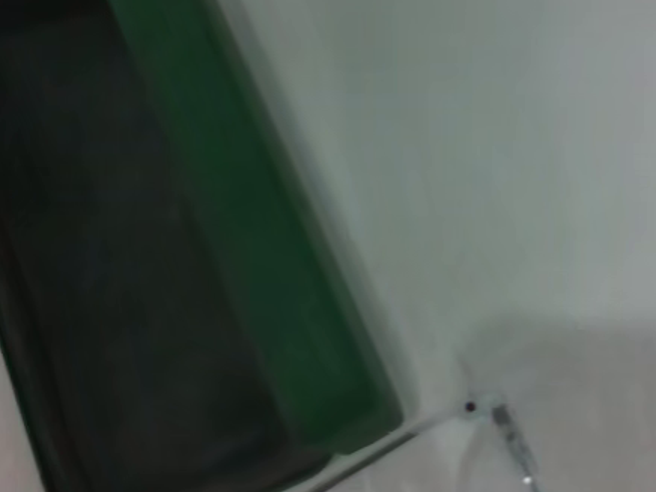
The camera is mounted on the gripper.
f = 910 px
What depth would a depth sensor at the camera report for the point at 596,125? I need it in mm. Return JSON.
=> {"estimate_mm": 293}
Which object, the point at 587,104 or the point at 167,357, has more distance to the camera? Return JSON.
=> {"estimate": "point at 587,104"}
Find the depth of the point at 431,336. I need it in mm. Return JSON.
=> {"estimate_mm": 262}
What is the depth value of the point at 24,86? I need it in mm. Return JSON.
=> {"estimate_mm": 273}
